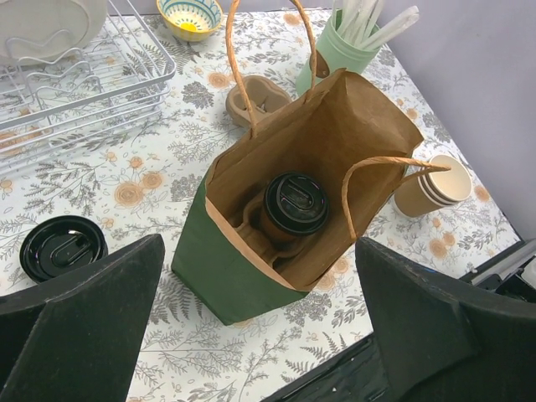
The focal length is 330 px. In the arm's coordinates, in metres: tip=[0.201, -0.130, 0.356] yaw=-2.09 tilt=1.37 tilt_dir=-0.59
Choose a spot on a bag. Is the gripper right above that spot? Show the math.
Bag: at (343, 136)
Where the gripper would land: (178, 328)
Offset right in the image ≈ 0.142 m
Offset up in the image ≈ 0.193 m
Image right, in the arm's axes = (cos(yaw), sin(yaw)) = (cos(-2.09), sin(-2.09)) = (-0.496, -0.868)
Image up, in the arm's axes = (-sin(yaw), cos(yaw)) = (0.868, -0.496)
Move = offset right · image right + offset up · image up = 0.142 · (-0.496, -0.868) + 0.193 · (0.868, -0.496) = (0.097, -0.219) m
Goal = tip + move = (0.201, -0.130) + (0.097, -0.219) = (0.298, -0.349) m
Distance to move = √(0.097² + (-0.219)²) = 0.240 m
Lined up (within 0.02 m)? 0.240 ≥ 0.02, so no
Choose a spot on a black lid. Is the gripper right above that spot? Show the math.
Black lid: at (62, 244)
Where the gripper would land: (178, 328)
Offset right in the image ≈ -0.156 m
Offset up in the image ≈ 0.087 m
Image right, in the arm's axes = (cos(yaw), sin(yaw)) = (cos(-2.09), sin(-2.09)) = (-0.496, -0.868)
Image up, in the arm's axes = (-sin(yaw), cos(yaw)) = (0.868, -0.496)
Move = offset right · image right + offset up · image up = -0.156 · (-0.496, -0.868) + 0.087 · (0.868, -0.496) = (0.153, 0.092) m
Goal = tip + move = (0.201, -0.130) + (0.153, 0.092) = (0.354, -0.038) m
Distance to move = √(0.153² + 0.092²) = 0.179 m
Lined up (within 0.02 m)? 0.179 ≥ 0.02, so no
